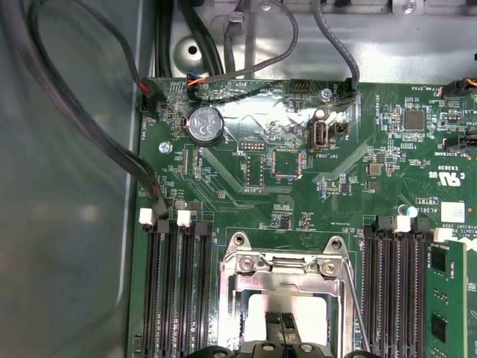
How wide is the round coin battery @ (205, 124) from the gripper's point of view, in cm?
2.1 centimetres.
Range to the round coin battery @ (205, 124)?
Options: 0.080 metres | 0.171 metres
0.171 metres
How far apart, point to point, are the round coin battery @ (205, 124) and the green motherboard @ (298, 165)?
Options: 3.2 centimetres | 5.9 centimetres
5.9 centimetres
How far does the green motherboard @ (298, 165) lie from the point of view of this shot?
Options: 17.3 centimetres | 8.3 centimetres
17.3 centimetres
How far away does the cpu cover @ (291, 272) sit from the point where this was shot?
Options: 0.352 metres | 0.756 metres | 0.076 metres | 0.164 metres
0.164 metres
